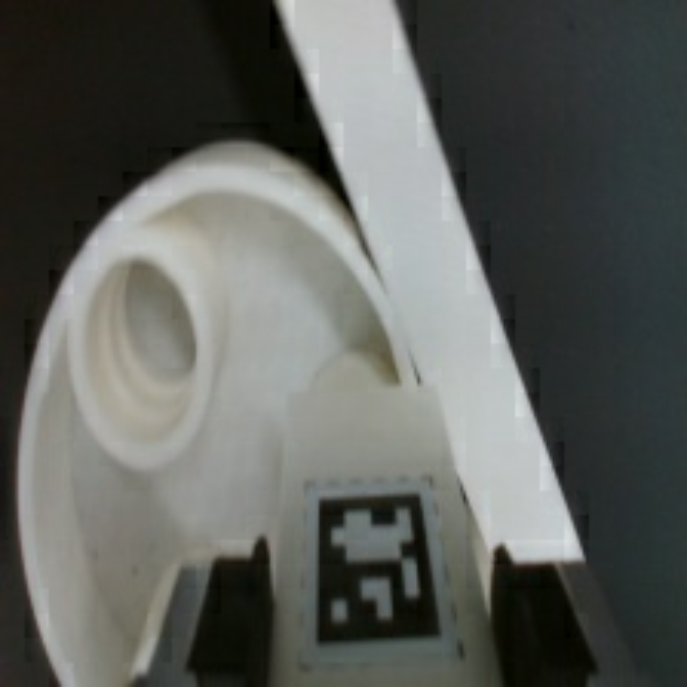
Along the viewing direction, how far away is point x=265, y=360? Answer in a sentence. Point x=265, y=360 has a depth from the camera of 138 mm.
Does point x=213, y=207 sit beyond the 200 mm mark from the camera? Nope
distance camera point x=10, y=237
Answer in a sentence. The range from the camera to point x=10, y=237 is 137 mm.
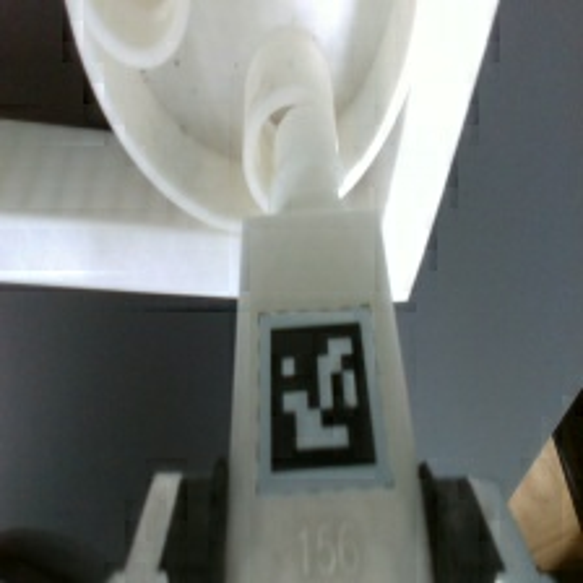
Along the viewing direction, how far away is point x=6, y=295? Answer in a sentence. Point x=6, y=295 has a depth from the camera of 200 mm.
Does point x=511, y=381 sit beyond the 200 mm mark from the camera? Yep
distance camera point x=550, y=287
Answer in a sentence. The range from the camera to point x=550, y=287 is 227 mm.
